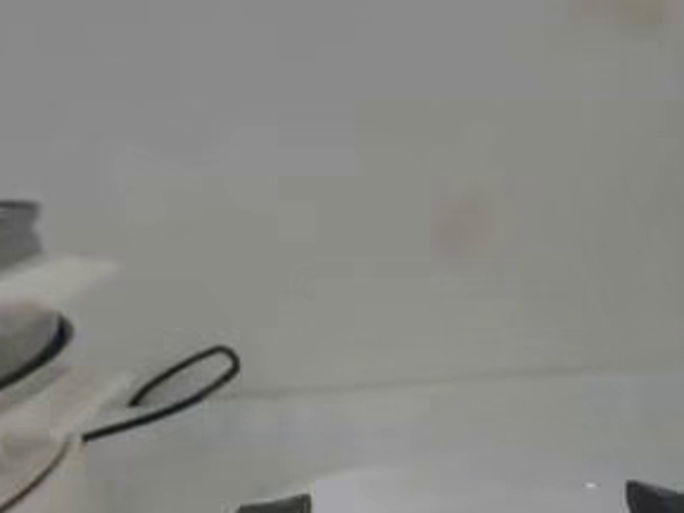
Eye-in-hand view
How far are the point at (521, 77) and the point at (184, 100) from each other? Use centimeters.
28.4 cm
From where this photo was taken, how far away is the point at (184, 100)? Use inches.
Approximately 27.3 in.
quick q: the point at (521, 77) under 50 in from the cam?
yes
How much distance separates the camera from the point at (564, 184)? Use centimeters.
I'd say 66.0 cm.
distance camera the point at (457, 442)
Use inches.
It's 22.9 in away.
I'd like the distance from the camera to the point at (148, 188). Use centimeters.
The depth is 71.5 cm.
